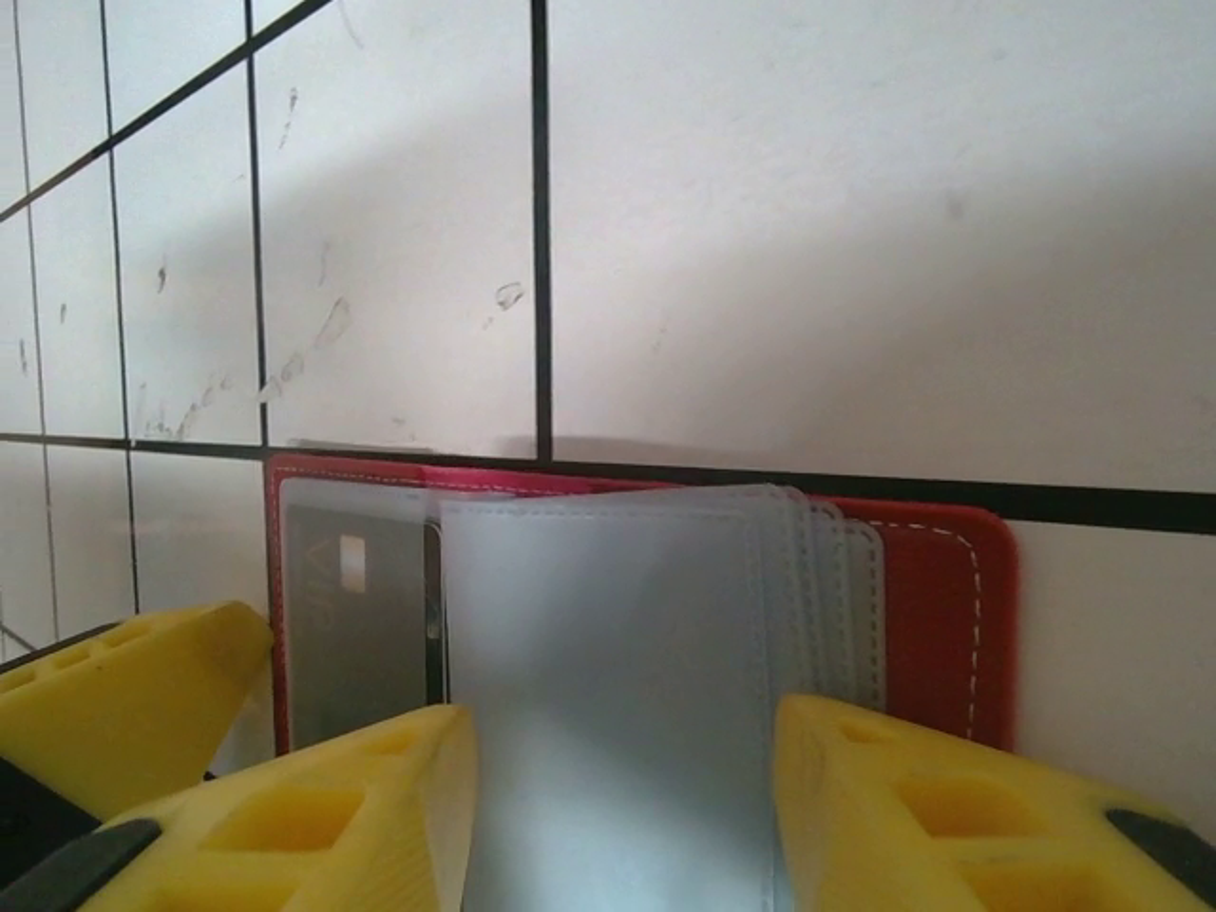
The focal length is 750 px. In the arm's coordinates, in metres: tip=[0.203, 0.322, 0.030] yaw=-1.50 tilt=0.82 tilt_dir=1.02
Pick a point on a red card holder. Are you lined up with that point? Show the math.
Red card holder: at (947, 555)
Where the gripper would land, going straight down: (674, 717)
Error right in the image ≈ 0.033 m
Error up in the image ≈ 0.023 m
Image right, in the arm's axes = (cos(yaw), sin(yaw)) = (cos(-1.50), sin(-1.50)) = (0.071, -0.997)
Image up, in the arm's axes = (-sin(yaw), cos(yaw)) = (0.997, 0.071)
Move = error right × image right + error up × image up = 0.033 × (0.071, -0.997) + 0.023 × (0.997, 0.071) = (0.025, -0.031) m
New position = tip + move = (0.203, 0.322) + (0.025, -0.031) = (0.228, 0.291) m
Length of the move = √(0.025² + (-0.031)²) = 0.040 m
Lined up (within 0.02 m)? 0.040 ≥ 0.02, so no
